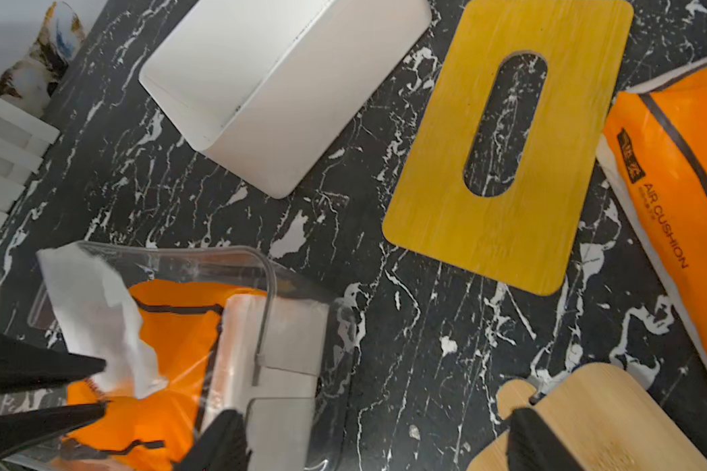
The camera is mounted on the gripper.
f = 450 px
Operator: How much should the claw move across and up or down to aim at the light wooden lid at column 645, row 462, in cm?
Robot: right by 13.1cm / down by 13.1cm
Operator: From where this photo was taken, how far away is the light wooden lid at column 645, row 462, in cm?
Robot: 22.2cm
